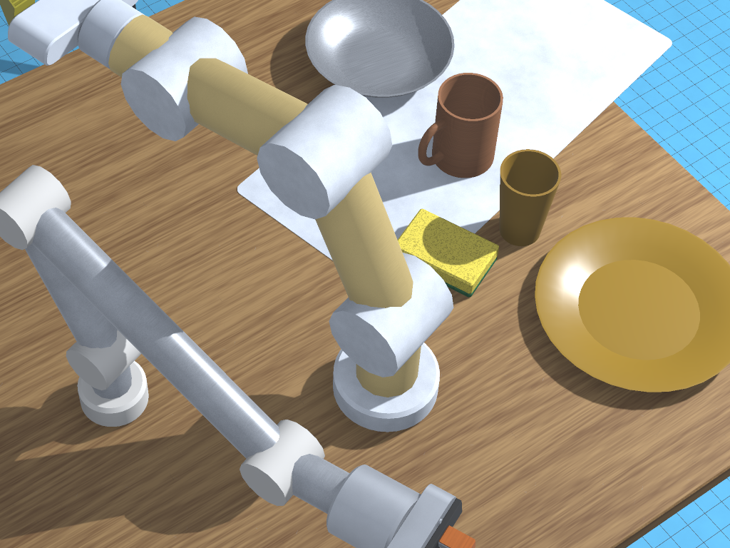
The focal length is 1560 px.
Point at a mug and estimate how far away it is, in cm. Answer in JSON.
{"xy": [463, 136], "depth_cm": 178.8}
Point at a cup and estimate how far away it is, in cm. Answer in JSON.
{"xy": [524, 207], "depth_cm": 172.2}
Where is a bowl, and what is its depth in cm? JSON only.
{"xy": [380, 45], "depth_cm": 196.5}
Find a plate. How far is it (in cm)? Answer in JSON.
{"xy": [637, 304], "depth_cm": 174.3}
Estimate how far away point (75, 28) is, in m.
1.54
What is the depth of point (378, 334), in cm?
150.3
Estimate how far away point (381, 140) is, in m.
1.43
